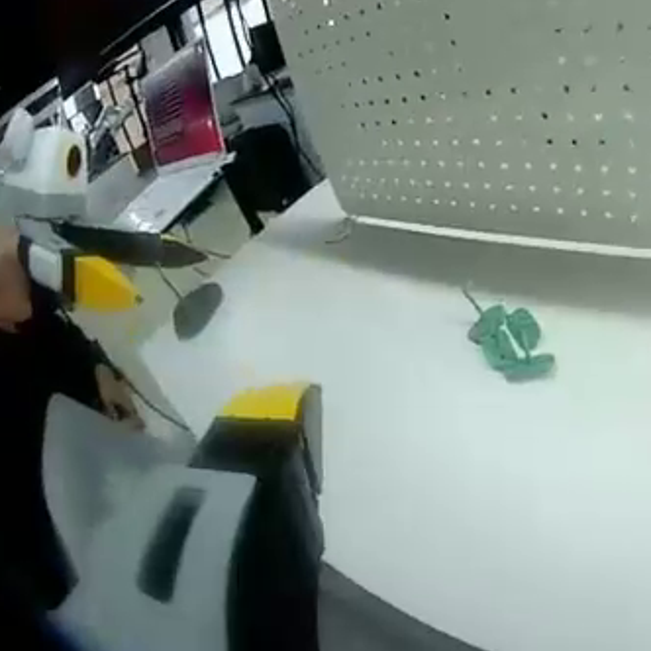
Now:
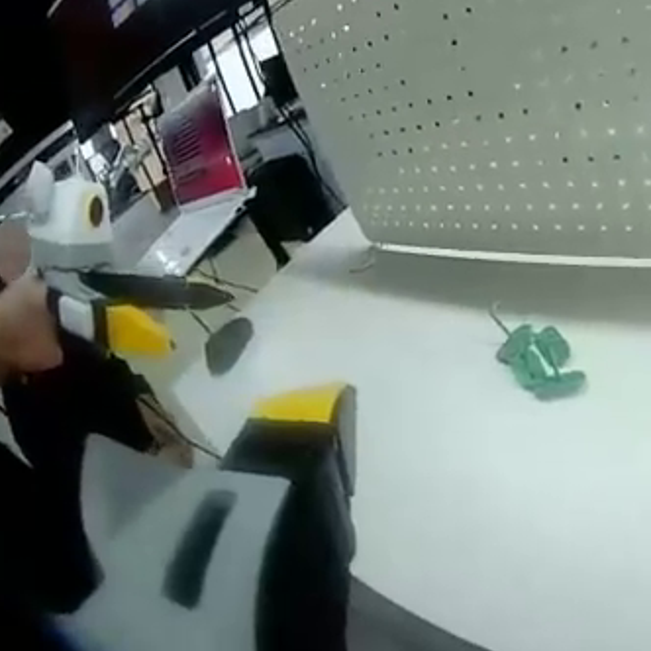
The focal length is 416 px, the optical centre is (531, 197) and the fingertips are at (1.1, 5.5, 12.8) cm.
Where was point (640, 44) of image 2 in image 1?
[633, 32]
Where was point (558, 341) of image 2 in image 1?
[529, 324]
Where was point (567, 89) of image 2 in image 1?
[557, 71]
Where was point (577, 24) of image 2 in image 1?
[572, 9]
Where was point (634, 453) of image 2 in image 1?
[604, 441]
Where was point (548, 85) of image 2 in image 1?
[538, 66]
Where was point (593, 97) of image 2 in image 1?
[582, 81]
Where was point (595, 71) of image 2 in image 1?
[586, 56]
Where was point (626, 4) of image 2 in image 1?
out of view
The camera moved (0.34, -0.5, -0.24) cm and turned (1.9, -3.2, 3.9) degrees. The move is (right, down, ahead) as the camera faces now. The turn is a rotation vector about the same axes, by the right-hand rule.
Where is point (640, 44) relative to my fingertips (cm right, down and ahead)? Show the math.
Match in image 1: (633, 32)
Lens distortion: too large to triangulate
Estimated depth ~ 30.0 cm
Right of the camera ~ 8.5 cm
Down from the camera ~ -11.9 cm
Offset = (right, down, depth) - fingertips = (8.5, -11.9, 30.0) - (1.1, 5.5, 12.8) = (7.4, -17.4, 17.2) cm
Between the fingers? no
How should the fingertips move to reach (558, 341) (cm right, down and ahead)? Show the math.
Match in image 1: (529, 324)
Lens distortion: small
With the camera's turn undone = (529, 324) rotated by (-1.9, 3.2, -3.9) degrees = (562, 339)
Parallax in x = 562 - 558 = 4 px, too small to triangulate
Estimated depth ~ 35.1 cm
Right of the camera ~ 2.4 cm
Down from the camera ~ 12.7 cm
Offset = (right, down, depth) - fingertips = (2.4, 12.7, 35.1) - (1.1, 5.5, 12.8) = (1.3, 7.2, 22.3) cm
Between the fingers? no
